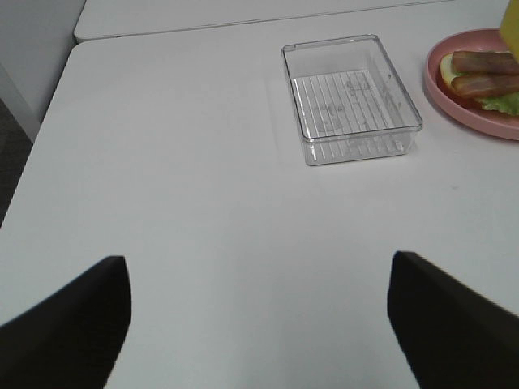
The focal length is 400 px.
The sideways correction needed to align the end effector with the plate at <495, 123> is 278 mm right.
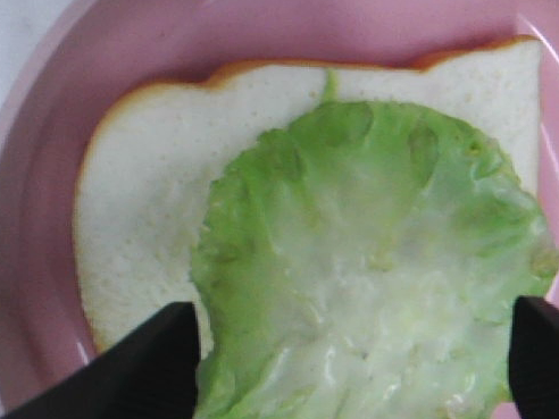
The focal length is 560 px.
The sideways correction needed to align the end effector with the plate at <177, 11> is 44 mm left.
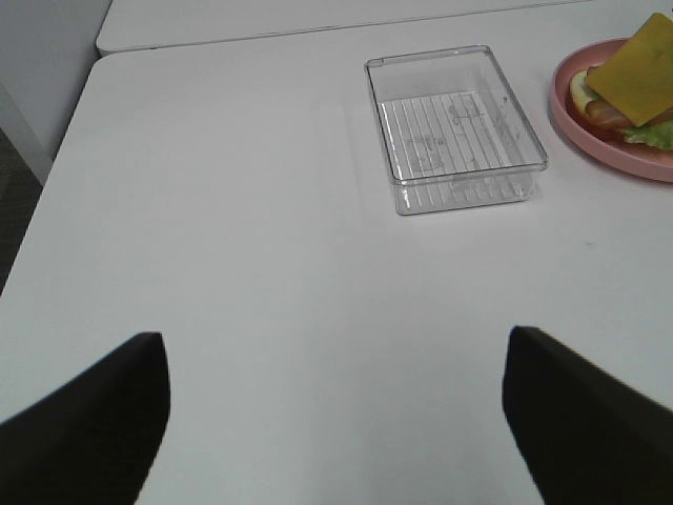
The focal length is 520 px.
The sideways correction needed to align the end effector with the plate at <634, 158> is 272 mm right.
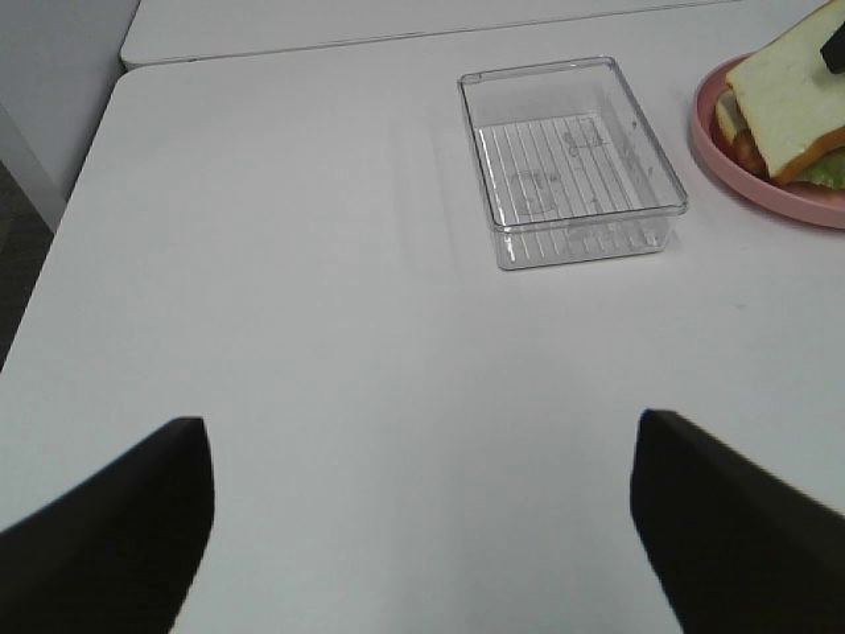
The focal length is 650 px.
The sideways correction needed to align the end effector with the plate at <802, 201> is 275 mm right.
